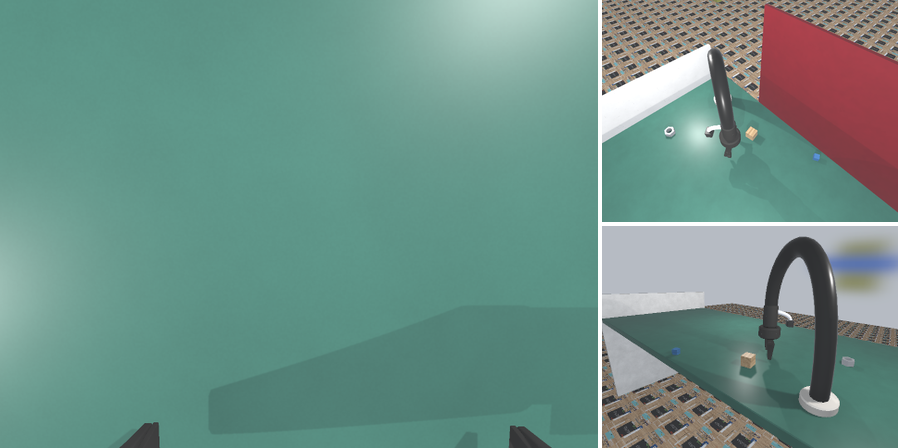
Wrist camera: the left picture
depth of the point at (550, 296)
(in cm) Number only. 12.3
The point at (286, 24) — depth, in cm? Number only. 11.6
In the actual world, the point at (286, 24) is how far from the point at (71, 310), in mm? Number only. 99
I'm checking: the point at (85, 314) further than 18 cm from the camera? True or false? False
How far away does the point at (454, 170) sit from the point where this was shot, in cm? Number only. 11.9
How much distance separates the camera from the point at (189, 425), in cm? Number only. 12.7
